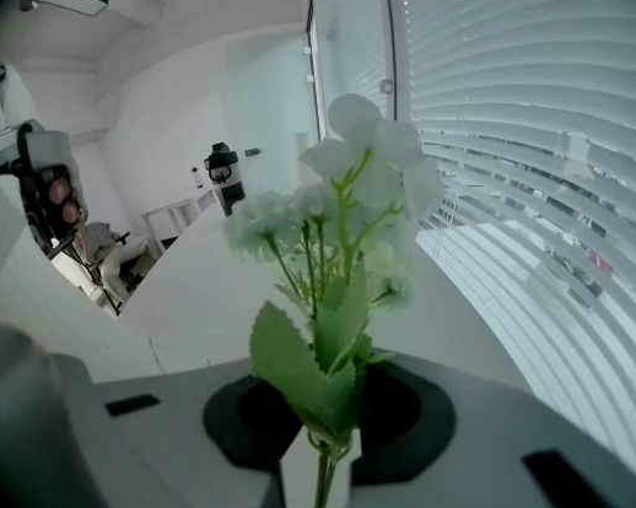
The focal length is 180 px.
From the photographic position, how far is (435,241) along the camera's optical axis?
1.083ft

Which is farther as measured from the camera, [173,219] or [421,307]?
[173,219]

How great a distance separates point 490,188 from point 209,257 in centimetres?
52.8

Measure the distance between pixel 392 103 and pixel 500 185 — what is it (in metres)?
0.301

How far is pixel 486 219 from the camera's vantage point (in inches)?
7.67

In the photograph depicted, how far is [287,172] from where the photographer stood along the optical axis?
2.307 m

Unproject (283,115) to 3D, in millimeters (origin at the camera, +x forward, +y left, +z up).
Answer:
(1909, 455, 1627)

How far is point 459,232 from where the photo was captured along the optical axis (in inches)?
10.20

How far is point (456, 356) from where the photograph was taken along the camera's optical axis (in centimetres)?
15.1

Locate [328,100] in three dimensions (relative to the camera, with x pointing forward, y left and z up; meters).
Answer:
(1.014, -0.040, 1.014)

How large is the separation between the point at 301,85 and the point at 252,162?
111.1cm

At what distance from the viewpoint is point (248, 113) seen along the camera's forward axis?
1877 millimetres

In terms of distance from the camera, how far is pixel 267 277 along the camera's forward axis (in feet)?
1.001

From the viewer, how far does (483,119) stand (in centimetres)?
15.2

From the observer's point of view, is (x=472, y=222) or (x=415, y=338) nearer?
(x=415, y=338)

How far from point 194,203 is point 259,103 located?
142.6 centimetres

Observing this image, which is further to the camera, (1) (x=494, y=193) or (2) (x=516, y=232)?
(1) (x=494, y=193)

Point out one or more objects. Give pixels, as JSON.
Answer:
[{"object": "flowers", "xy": [348, 227]}]
